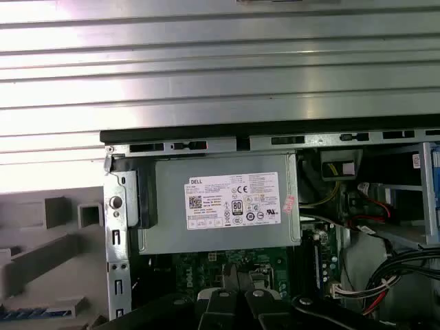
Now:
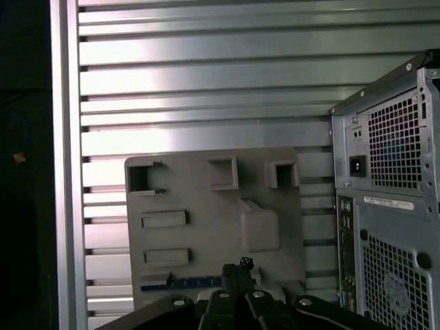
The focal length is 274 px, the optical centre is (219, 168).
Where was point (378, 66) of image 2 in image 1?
[197, 110]
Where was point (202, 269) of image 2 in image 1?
[32, 301]
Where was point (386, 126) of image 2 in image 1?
hidden
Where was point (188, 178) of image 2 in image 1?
[19, 216]
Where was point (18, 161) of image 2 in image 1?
out of view
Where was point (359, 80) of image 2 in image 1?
[179, 123]
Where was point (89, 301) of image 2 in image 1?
out of view
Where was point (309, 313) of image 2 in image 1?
on the gripper
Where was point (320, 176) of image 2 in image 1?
hidden
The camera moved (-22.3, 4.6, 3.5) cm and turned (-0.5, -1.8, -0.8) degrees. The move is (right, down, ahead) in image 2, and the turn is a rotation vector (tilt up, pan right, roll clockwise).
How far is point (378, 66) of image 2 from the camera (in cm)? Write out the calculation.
Same point in image 1: (197, 110)
Lens distortion: small
Without the rotation = (197, 110) rotated by (0.5, 1.8, 0.8) degrees = (206, 107)
Shift in x = 206 - 378 = -172 px
Pixels from centre = 206 - 219 = -13 px
Depth = (focal length · move right - pixels from centre · move ahead) / shift = (274 · (-22.3) - (-13) · 3.5) / (-172) = (-6110.2 - (-45.5)) / (-172) = -6064.7 / (-172) = 35.3 cm
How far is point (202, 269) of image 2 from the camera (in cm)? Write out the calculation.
Same point in image 1: (32, 301)
Lens distortion: small
Without the rotation = (32, 301) rotated by (0.5, 1.8, 0.8) degrees = (43, 293)
Shift in x = 43 - 202 = -159 px
Pixels from centre = 43 - 219 = -176 px
Depth = (focal length · move right - pixels from centre · move ahead) / shift = (274 · (-22.3) - (-176) · 3.5) / (-159) = (-6110.2 - (-616)) / (-159) = -5494.2 / (-159) = 34.6 cm
